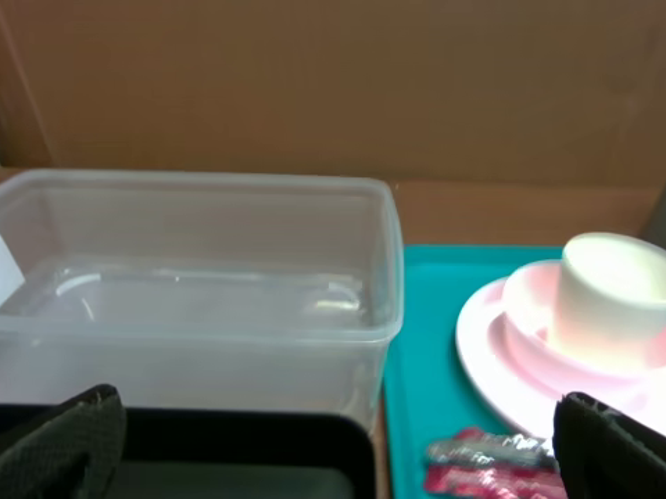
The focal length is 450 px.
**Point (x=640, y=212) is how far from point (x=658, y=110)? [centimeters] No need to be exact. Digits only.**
13

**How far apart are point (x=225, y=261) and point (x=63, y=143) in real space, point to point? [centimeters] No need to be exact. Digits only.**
42

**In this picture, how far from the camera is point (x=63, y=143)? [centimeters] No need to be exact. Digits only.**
67

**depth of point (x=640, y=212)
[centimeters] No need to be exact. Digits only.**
55

